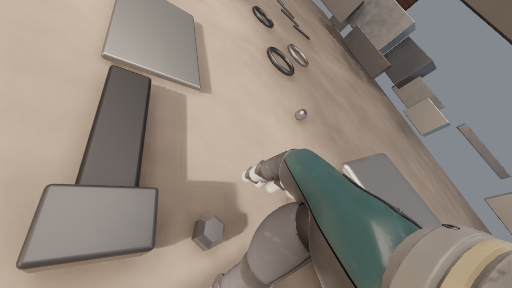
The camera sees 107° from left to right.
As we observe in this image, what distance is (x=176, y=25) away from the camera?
35.5 cm

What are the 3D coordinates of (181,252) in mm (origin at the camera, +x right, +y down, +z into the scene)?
(-73, 107, 187)

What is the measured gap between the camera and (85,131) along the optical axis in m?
0.19

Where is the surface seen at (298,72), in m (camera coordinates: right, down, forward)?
(0.155, -0.261, 0.693)

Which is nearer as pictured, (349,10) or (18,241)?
(18,241)

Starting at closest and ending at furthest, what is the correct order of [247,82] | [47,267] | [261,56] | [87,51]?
[47,267] → [87,51] → [247,82] → [261,56]

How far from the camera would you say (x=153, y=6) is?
13.44 inches

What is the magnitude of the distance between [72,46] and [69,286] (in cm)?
24.8

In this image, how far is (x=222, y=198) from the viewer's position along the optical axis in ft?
0.80

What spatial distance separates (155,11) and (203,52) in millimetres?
100

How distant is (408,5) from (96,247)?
2.70m

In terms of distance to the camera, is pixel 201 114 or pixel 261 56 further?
pixel 261 56

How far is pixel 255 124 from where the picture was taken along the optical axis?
1.210 feet

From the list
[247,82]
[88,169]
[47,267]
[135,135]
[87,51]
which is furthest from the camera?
[247,82]

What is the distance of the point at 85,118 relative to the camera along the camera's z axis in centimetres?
19.4

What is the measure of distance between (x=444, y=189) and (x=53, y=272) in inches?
80.78

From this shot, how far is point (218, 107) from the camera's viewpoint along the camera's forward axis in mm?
327

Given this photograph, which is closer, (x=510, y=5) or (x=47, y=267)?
(x=47, y=267)

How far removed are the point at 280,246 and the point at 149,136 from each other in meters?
0.20

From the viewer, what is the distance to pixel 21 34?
0.645ft

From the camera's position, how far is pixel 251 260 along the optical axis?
0.340 ft

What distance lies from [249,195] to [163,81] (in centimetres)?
21.0

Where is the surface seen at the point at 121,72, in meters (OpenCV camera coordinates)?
(-0.158, -0.084, 0.223)
